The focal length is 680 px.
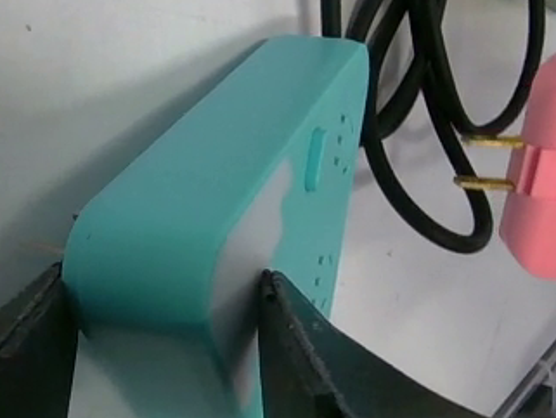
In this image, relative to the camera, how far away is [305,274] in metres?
0.189

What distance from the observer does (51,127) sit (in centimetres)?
15.9

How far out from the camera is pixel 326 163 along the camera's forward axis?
192 millimetres

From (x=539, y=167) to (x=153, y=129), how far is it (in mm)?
106

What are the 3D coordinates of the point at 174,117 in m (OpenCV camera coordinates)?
(-0.030, -0.027, 0.195)

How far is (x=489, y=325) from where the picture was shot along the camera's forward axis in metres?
0.479

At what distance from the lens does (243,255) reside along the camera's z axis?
138 mm

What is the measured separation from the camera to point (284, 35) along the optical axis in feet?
0.725

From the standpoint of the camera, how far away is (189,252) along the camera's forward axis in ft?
0.410

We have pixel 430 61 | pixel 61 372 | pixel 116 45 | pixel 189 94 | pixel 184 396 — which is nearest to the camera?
pixel 61 372

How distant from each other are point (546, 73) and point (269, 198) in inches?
3.56

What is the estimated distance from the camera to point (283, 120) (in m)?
0.167

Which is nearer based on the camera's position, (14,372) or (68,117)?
(14,372)

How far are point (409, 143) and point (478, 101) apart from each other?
9.7cm

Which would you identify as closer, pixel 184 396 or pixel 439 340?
pixel 184 396

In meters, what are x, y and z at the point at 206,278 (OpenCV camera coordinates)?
(-0.013, 0.013, 0.124)

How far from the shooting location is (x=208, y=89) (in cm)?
20.6

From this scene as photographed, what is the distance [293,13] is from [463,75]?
0.172 meters

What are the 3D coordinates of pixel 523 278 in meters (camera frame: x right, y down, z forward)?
(0.184, 0.052, 0.538)

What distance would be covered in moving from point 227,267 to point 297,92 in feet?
0.224

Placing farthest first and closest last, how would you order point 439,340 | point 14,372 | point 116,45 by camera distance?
point 439,340, point 116,45, point 14,372

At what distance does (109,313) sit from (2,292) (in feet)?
0.128

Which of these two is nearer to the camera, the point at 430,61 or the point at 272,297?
the point at 272,297
